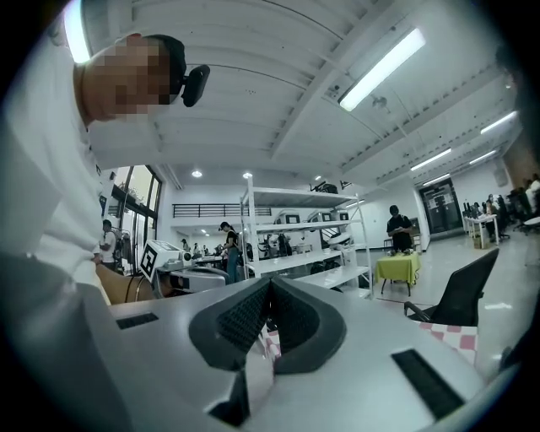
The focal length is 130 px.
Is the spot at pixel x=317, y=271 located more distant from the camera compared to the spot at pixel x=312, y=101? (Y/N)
Y
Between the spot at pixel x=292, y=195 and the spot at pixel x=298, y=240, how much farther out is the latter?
Close to 3.45 m.
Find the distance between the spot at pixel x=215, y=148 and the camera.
1.88 m from the camera.
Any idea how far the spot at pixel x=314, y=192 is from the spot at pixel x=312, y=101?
Best guess: 1.13 m.
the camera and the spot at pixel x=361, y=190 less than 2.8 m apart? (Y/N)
N
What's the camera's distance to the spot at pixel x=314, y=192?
Estimated at 1.68 m.
